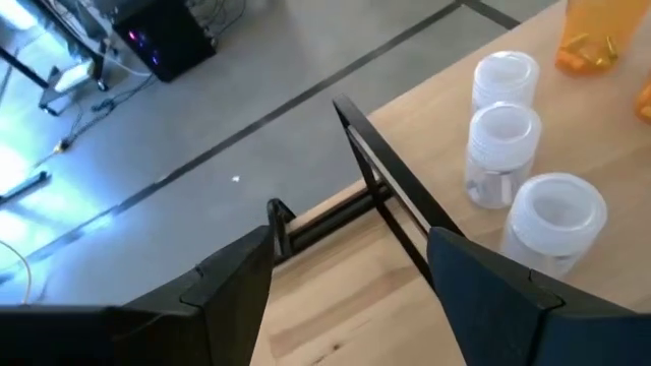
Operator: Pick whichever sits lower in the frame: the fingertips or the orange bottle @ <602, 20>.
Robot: the fingertips
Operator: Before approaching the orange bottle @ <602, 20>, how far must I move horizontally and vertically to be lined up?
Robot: 15.7 cm to the right; 8.2 cm up
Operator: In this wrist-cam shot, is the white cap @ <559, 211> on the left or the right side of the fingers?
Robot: right
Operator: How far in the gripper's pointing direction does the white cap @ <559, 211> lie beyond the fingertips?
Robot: about 3.5 cm
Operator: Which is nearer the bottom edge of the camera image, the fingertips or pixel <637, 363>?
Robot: pixel <637, 363>
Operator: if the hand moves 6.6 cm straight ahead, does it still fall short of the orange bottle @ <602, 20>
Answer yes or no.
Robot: yes
